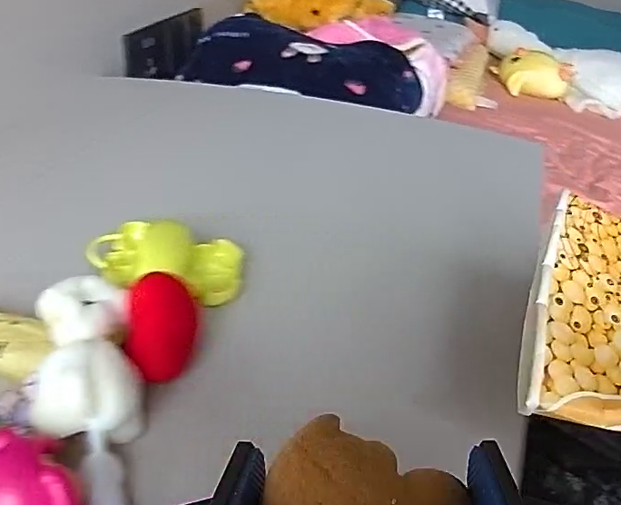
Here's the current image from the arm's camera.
What's the depth of the surface at <99, 338> in this frame? Roughly is fine.

22 cm

What is the distance between the surface at <392, 133> and the surface at <170, 254>, measured point to point? Roughly is fine.

26 cm

Not the pixel distance, the real one: how far is the surface at <99, 338> from the surface at <345, 458>? Roughly is fine.

15 cm

Find the distance between the surface at <345, 458> and the camera. Roughly is fine.

10 cm

What's the straight distance from the surface at <443, 224> over to the surface at <313, 298>? Roughly is fine.

11 cm

